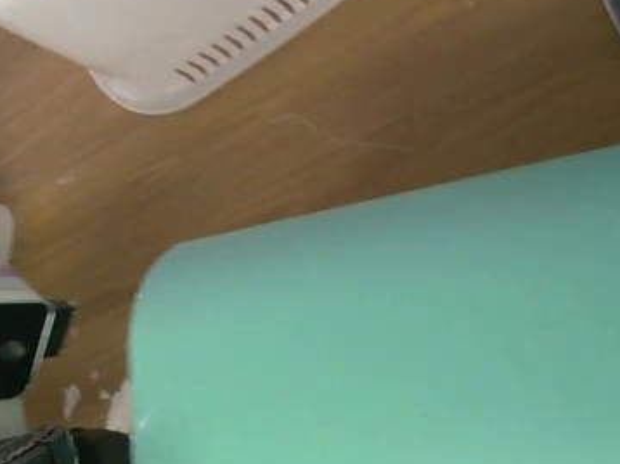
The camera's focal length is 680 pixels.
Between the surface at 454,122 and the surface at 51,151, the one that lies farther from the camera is the surface at 51,151.
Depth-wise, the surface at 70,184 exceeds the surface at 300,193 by 12.2 cm.
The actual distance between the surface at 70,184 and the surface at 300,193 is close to 22.4 cm.
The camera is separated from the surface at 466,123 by 39.8 cm.
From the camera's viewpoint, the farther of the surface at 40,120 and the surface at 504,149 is the surface at 40,120.
